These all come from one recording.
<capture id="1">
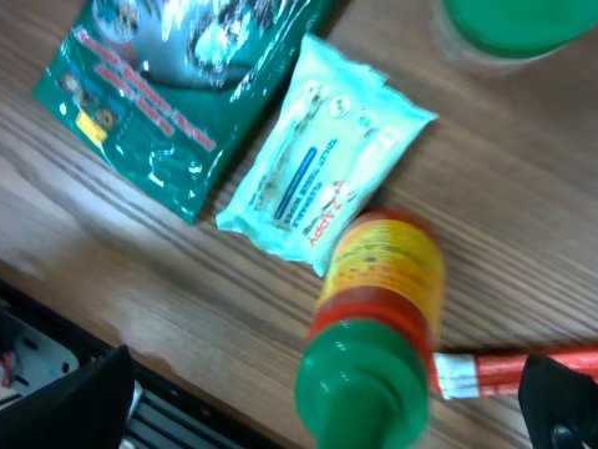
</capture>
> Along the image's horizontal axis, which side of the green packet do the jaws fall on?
right
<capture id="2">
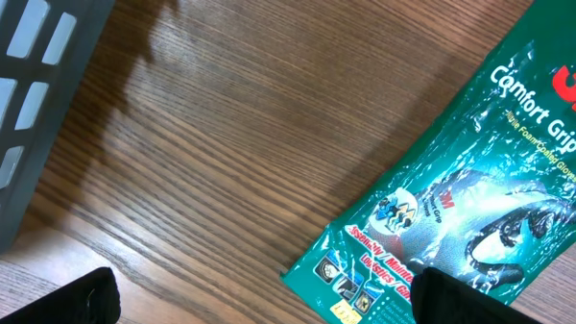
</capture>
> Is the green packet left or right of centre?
right
